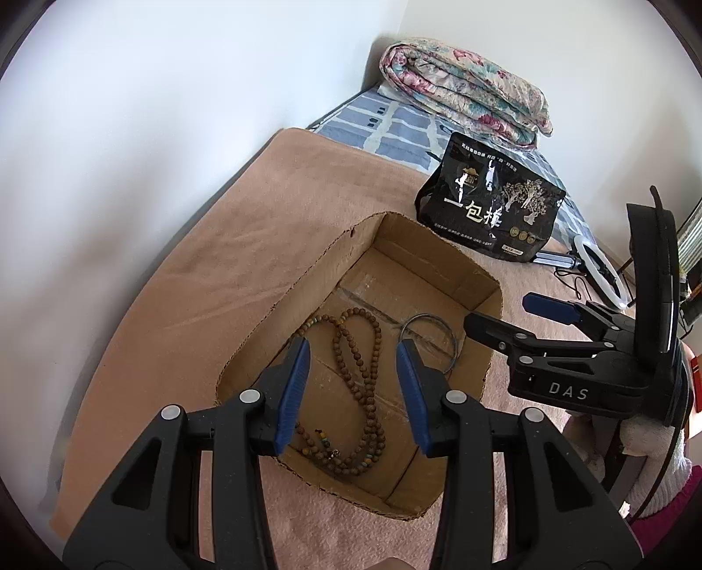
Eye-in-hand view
Input: What distance separates the spot at (283, 256) from the camera?
Output: 304 millimeters
Input: What is the depth value of the spot at (328, 118)?
Output: 627 millimeters
Input: From the camera's point of view, which is nearer: the spot at (528, 365) or the spot at (325, 62)?
Output: The spot at (528, 365)
Input: the depth at the spot at (360, 126)?
Output: 636 millimeters
Input: Can you tell how far the spot at (205, 328) is from the camera?
Output: 230 millimeters
Input: Checking: how far is the spot at (412, 372) from my camera right now?
Output: 93 millimeters
